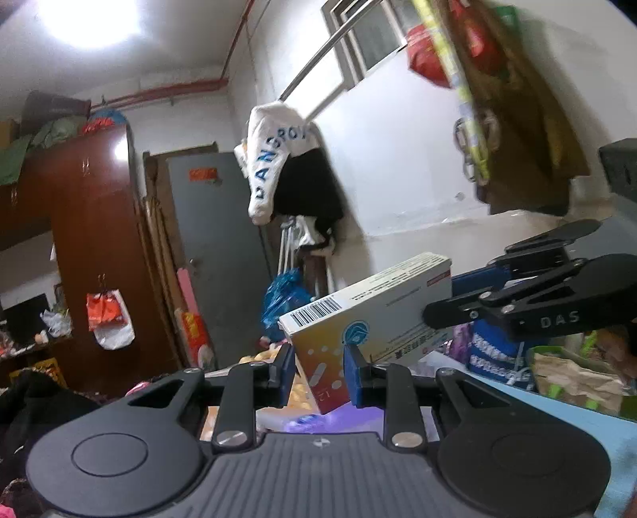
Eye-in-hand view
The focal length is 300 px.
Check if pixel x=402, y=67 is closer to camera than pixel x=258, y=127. yes
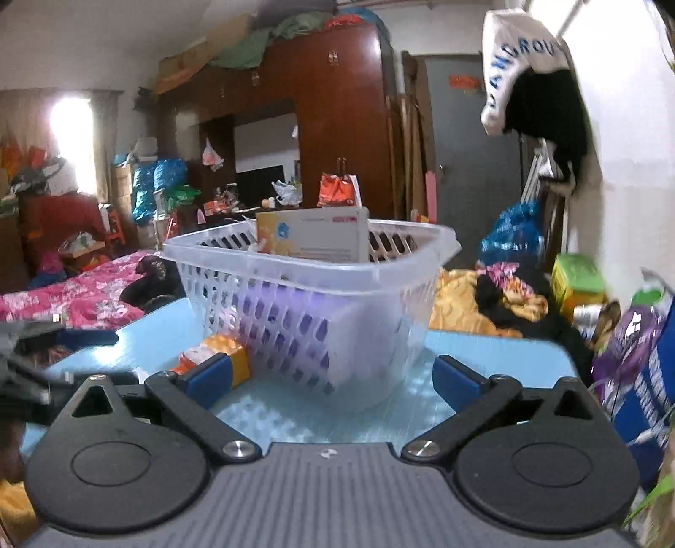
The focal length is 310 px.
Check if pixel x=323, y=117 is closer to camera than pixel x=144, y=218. yes
